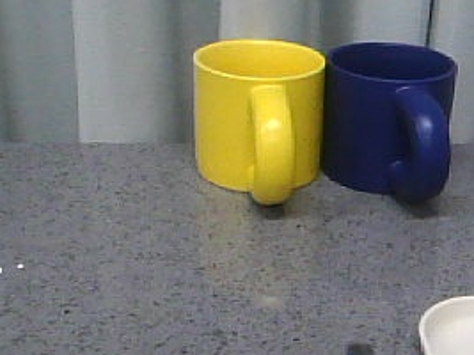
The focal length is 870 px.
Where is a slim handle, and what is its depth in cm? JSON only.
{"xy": [419, 176], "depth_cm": 54.9}
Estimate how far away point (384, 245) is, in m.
0.526
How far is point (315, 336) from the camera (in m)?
0.437
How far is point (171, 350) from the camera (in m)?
0.421
